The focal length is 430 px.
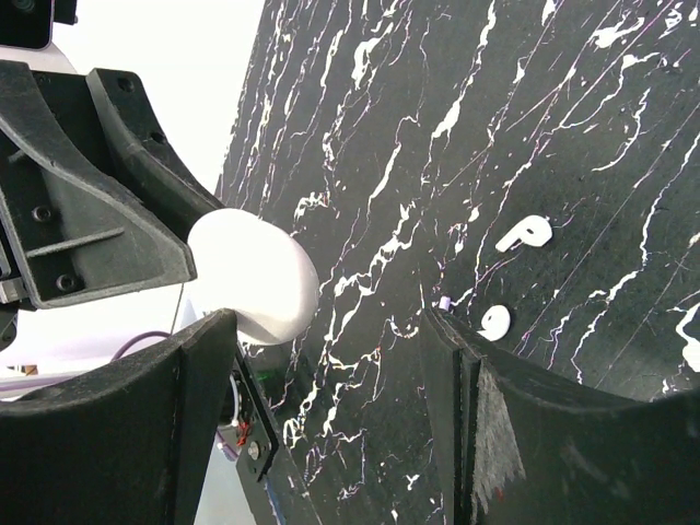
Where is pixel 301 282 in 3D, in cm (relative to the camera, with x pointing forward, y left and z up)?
(13.9, 1.6, -0.5)

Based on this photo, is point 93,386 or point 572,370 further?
point 572,370

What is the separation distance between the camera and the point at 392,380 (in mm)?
316

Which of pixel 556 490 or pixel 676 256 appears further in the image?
pixel 676 256

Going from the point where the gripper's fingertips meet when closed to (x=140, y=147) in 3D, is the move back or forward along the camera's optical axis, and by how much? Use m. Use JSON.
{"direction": "forward", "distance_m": 0.041}

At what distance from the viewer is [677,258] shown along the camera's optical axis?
0.586 feet

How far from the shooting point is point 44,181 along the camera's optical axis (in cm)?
17.4

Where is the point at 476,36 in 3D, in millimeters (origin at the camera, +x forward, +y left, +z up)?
(269, -79, 145)

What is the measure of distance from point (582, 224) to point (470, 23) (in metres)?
0.15

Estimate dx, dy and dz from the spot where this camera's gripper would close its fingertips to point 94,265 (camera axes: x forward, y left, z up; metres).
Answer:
(0.024, 0.096, 0.017)

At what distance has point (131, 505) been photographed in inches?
2.96

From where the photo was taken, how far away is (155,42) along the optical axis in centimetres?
53.3

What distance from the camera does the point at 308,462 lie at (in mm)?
403

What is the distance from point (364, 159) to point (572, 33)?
173 millimetres

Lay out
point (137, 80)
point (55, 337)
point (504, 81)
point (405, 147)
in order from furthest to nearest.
point (55, 337), point (405, 147), point (504, 81), point (137, 80)

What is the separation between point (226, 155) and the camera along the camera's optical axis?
0.62 meters

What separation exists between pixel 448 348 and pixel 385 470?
24.7 centimetres

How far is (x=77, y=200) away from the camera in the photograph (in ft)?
0.56

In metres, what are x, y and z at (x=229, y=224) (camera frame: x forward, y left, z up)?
(0.142, 0.040, 0.014)

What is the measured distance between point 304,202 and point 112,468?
0.38 m

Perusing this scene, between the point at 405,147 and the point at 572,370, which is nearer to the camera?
the point at 572,370

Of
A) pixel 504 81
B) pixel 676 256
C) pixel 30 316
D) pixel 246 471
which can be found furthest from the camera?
pixel 30 316

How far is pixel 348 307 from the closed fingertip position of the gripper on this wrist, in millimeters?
215

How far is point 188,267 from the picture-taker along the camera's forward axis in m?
0.15

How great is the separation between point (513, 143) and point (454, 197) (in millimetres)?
49

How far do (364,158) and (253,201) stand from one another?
0.741ft

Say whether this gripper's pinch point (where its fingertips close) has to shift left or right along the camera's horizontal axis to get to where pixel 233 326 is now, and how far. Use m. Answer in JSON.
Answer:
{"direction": "left", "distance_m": 0.031}
